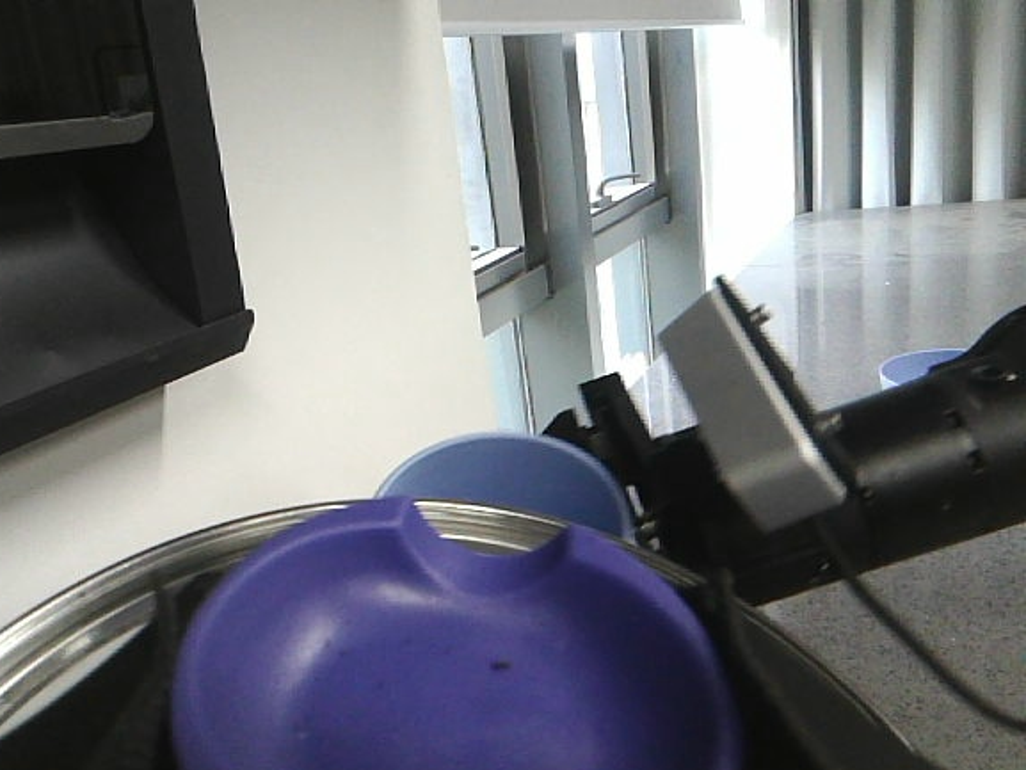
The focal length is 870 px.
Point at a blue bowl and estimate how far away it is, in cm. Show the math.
Pixel: (392, 689)
Endpoints: (176, 676), (722, 676)
Size in the image = 722 - 176 = 546 px
Actual size ≈ 5.3 cm
Distance from the camera = focal length · actual size / size in the image = 870 · 5.3 / 546 = 8.4 cm
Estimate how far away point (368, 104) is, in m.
0.664
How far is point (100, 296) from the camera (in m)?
0.431
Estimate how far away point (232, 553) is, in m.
0.193
